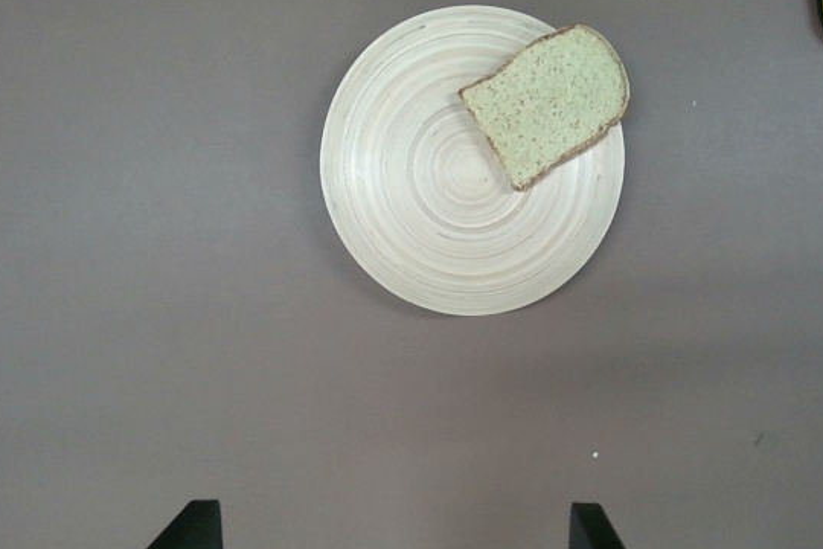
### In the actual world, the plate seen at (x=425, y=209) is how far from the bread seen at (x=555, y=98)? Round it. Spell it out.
Seventeen centimetres

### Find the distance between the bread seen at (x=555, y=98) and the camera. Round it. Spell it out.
Fifty-seven centimetres

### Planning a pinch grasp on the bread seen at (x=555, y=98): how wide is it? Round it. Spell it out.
Fourteen centimetres

